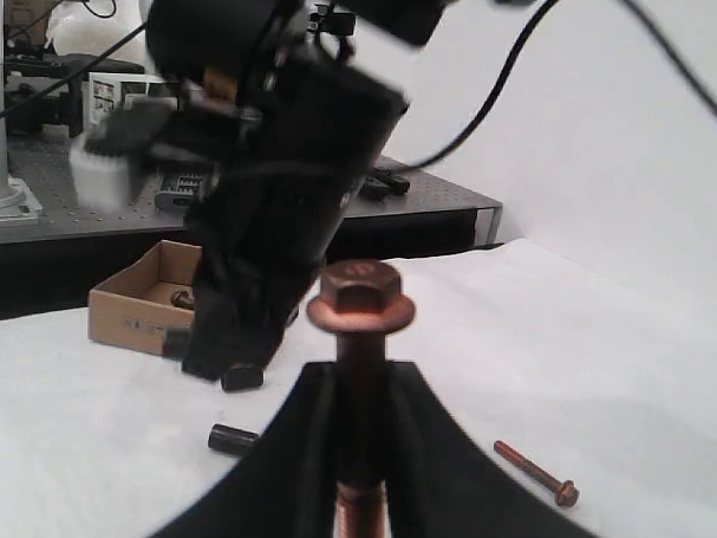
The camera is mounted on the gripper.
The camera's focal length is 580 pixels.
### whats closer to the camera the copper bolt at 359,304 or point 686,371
The copper bolt at 359,304

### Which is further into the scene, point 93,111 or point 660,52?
Point 93,111

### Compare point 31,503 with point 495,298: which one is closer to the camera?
Point 31,503

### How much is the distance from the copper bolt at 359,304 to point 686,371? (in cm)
Approx. 65cm

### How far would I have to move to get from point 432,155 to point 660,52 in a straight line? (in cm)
Approx. 43cm

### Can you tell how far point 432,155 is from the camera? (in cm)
Approx. 110cm

